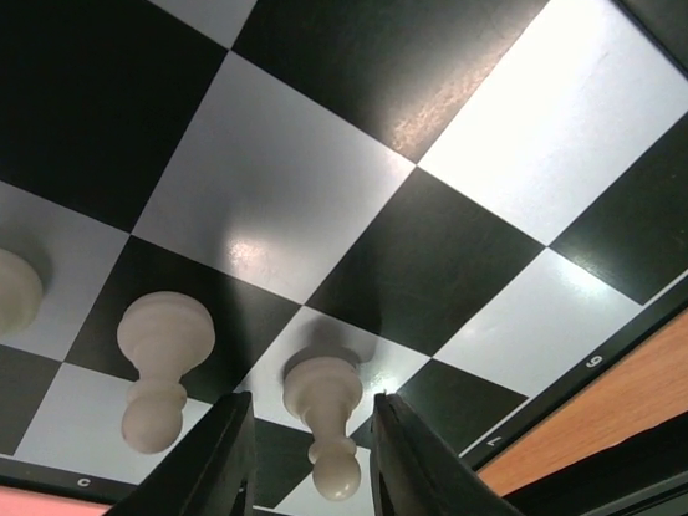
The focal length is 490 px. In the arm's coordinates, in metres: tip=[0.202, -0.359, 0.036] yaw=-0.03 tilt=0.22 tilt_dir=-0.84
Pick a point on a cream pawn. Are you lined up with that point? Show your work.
Cream pawn: pixel (326, 409)
Spot straight below the gripper: (315, 422)
Gap right in the image ≈ 0.002 m
Gap up in the image ≈ 0.007 m
Image right, in the arm's axes = (cos(yaw), sin(yaw)) = (cos(-0.03), sin(-0.03)) = (1.000, -0.030)
Image up, in the arm's axes = (-sin(yaw), cos(yaw)) = (0.030, 1.000)
Move = gap right × image right + gap up × image up = 0.002 × (1.000, -0.030) + 0.007 × (0.030, 1.000) = (0.002, 0.007) m
Goal = tip + move = (0.202, -0.359) + (0.002, 0.007) = (0.204, -0.352) m
Length of the move = √(0.002² + 0.007²) = 0.007 m
Lined up (within 0.02 m)? 0.007 < 0.02, so yes
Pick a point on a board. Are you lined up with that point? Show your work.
Board: pixel (291, 195)
Spot straight below the gripper: (315, 422)
Gap right in the image ≈ -0.003 m
Gap up in the image ≈ 0.047 m
Image right, in the arm's axes = (cos(yaw), sin(yaw)) = (cos(-0.03), sin(-0.03)) = (1.000, -0.030)
Image up, in the arm's axes = (-sin(yaw), cos(yaw)) = (0.030, 1.000)
Move = gap right × image right + gap up × image up = -0.003 × (1.000, -0.030) + 0.047 × (0.030, 1.000) = (-0.002, 0.047) m
Goal = tip + move = (0.202, -0.359) + (-0.002, 0.047) = (0.200, -0.312) m
Length of the move = √((-0.002)² + 0.047²) = 0.047 m
Lined up (within 0.02 m)? 0.047 ≥ 0.02, so no
